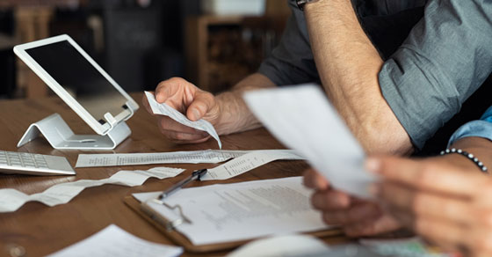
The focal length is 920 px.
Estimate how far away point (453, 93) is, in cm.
128.1
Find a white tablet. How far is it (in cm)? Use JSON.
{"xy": [78, 81], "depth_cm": 154.2}
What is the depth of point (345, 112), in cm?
130.5
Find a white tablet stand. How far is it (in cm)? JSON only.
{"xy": [73, 140], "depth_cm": 150.4}
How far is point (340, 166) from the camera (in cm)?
89.9
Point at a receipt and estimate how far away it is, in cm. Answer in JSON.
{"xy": [158, 157], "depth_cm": 138.2}
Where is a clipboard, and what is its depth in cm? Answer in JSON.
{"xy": [186, 243], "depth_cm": 101.5}
